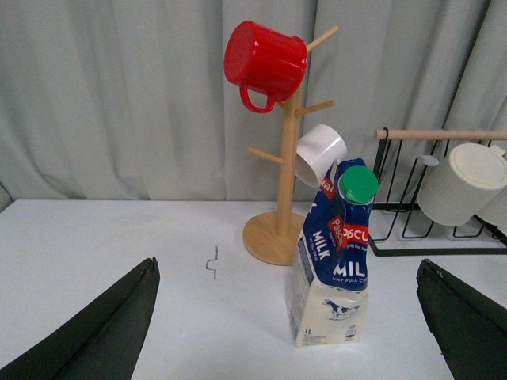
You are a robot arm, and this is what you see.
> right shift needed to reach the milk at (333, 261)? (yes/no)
Yes.
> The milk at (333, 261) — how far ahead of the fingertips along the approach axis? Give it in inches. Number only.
5.3
